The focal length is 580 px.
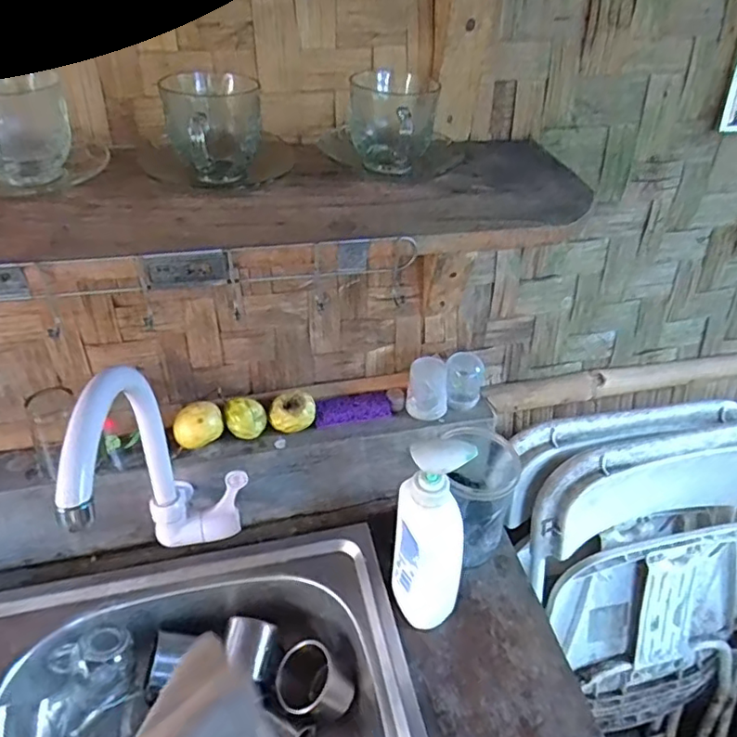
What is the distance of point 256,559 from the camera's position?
710 millimetres

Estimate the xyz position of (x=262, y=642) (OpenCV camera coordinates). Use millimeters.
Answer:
(-124, 319, 672)

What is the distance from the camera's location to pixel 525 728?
1.854ft

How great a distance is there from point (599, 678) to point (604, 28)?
91.6 cm

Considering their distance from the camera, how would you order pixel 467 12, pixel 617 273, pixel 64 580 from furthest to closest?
pixel 617 273 → pixel 64 580 → pixel 467 12

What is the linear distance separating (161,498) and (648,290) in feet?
2.236

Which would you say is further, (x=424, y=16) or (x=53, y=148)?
(x=424, y=16)

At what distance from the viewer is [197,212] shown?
1.536 feet

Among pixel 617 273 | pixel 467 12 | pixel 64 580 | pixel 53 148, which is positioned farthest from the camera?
pixel 617 273

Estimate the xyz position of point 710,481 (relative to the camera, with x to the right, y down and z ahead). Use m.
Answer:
(0.521, 0.172, 0.879)

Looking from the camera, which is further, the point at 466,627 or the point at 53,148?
the point at 466,627

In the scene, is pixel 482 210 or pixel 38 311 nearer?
pixel 482 210

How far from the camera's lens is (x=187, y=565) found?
0.698 metres

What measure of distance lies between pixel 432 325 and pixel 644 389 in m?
0.367

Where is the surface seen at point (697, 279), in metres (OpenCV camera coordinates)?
(0.466, -0.126, 0.818)

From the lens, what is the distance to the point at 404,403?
2.451 ft

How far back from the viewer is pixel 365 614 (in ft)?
2.137

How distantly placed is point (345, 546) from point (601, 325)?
0.465m

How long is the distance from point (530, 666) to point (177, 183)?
0.592 meters

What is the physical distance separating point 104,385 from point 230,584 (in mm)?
361

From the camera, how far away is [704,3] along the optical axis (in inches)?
25.04

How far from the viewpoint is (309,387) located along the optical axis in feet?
2.447

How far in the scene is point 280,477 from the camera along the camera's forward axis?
27.96 inches
